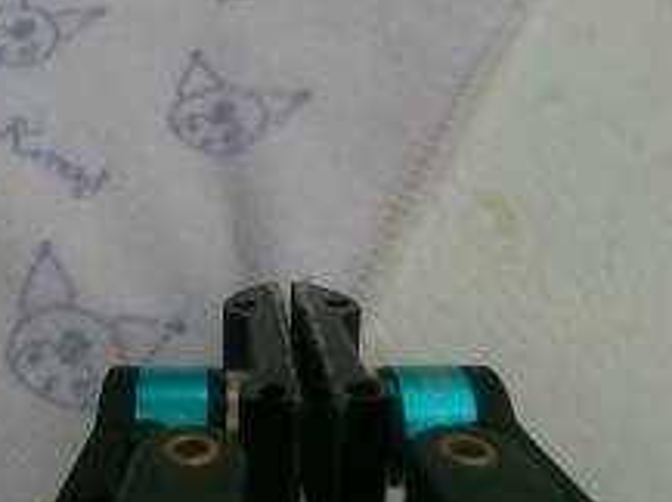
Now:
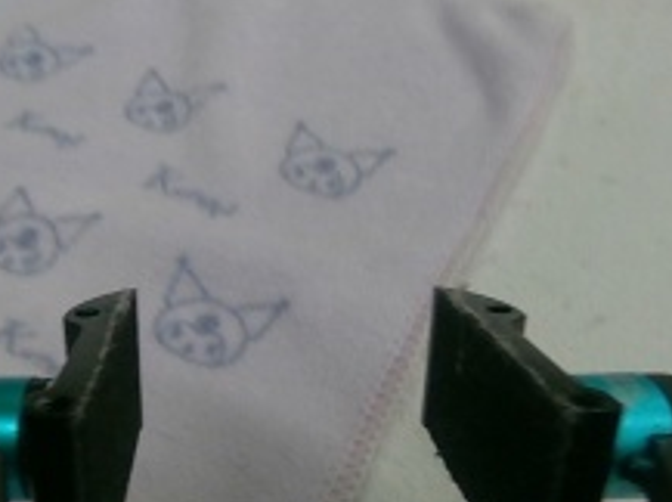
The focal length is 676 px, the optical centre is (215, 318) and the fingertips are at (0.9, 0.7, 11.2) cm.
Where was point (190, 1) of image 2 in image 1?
out of view
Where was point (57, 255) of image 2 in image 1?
[56, 46]
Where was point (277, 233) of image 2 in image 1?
[297, 24]
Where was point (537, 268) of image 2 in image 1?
[601, 98]
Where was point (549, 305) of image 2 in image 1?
[615, 143]
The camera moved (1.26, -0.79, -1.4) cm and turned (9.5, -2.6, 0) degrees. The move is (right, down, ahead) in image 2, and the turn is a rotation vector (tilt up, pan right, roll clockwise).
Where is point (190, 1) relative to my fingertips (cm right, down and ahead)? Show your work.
Same point in image 1: out of view, so can't triangulate
Estimated depth ≈ 23.3 cm
Right of the camera = (x - centre x) × depth / focal length = (190 - 215) × 23.3 / 676 = -0.9 cm
Down from the camera = (y - centre y) × depth / focal length = (1 - 318) × 23.3 / 676 = -10.9 cm
Offset = (right, down, depth) - fingertips = (-0.9, -10.9, 23.3) - (0.9, 0.7, 11.2) = (-1.8, -11.6, 12.1) cm
Would closing now pinch that exact spot? no
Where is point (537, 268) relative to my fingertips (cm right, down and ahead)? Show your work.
Same point in image 1: (601, 98)
Lens distortion: small
With the camera's turn undone = (601, 98) rotated by (-9.5, 2.6, 0) degrees = (627, 212)
Shift in x = 627 - 537 = 90 px
Pixels from centre = 627 - 215 = 412 px
Depth = (focal length × move right - pixels from centre × move ahead) / shift = (676 × 1.26 - 412 × (-1.4)) / 90 = (851.76 - (-576.8)) / 90 = 1428.56 / 90 = 15.9 cm
Right of the camera = (x - centre x) × depth / focal length = (537 - 215) × 15.9 / 676 = 7.6 cm
Down from the camera = (y - centre y) × depth / focal length = (268 - 318) × 15.9 / 676 = -1.2 cm
Offset = (right, down, depth) - fingertips = (7.6, -1.2, 15.9) - (0.9, 0.7, 11.2) = (6.7, -1.9, 4.7) cm
Would closing now pinch that exact spot? no
